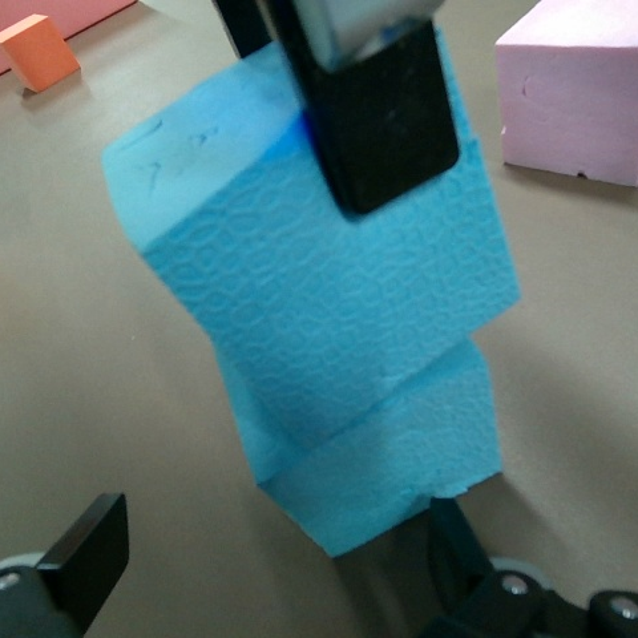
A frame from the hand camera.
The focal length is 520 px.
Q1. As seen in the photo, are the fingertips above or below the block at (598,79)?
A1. below

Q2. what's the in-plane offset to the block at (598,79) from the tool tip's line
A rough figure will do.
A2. 12 cm right and 15 cm up

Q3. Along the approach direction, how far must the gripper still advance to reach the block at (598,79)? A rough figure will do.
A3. 6 cm

